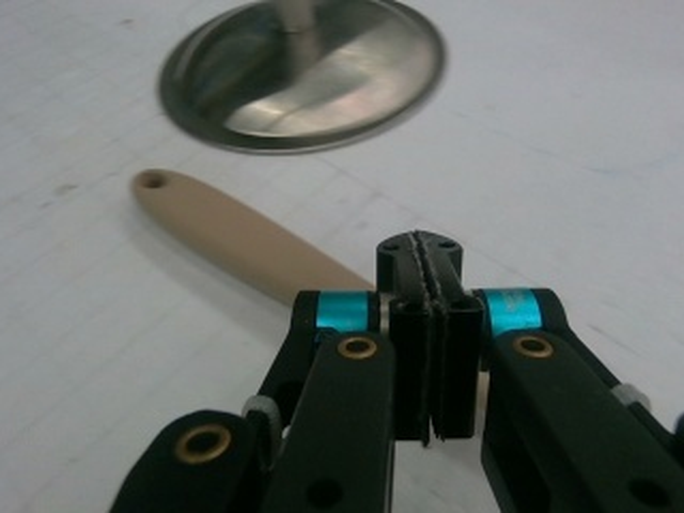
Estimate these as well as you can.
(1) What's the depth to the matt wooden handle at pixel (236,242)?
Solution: Roughly 0.158 m.
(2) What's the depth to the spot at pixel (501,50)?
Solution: Roughly 0.231 m.
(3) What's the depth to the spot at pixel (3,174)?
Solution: Roughly 0.210 m.
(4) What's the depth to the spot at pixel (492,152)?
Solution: Roughly 0.188 m.
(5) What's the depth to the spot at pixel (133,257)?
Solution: Roughly 0.174 m.
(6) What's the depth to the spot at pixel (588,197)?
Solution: Roughly 0.168 m.
